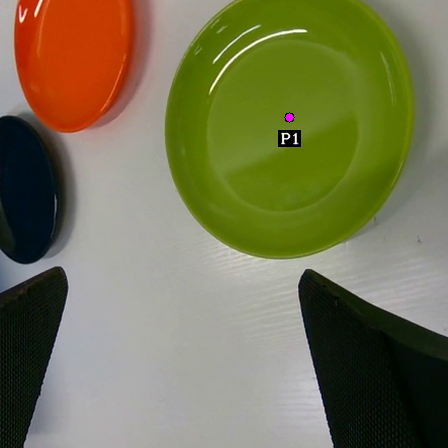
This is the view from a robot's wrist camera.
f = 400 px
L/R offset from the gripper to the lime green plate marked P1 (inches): right by 2.3
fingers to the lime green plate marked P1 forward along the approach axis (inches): 4.5
